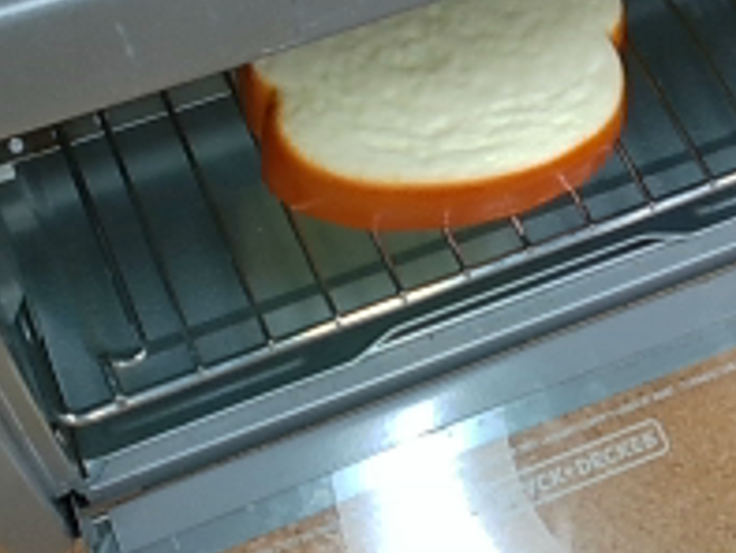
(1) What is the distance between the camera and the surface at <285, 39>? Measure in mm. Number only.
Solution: 207
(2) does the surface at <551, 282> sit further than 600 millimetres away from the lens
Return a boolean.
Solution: false
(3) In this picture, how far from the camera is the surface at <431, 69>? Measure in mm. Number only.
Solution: 290
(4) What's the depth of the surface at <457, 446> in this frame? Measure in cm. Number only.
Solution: 35.9
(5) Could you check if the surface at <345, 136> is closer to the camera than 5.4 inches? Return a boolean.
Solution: false
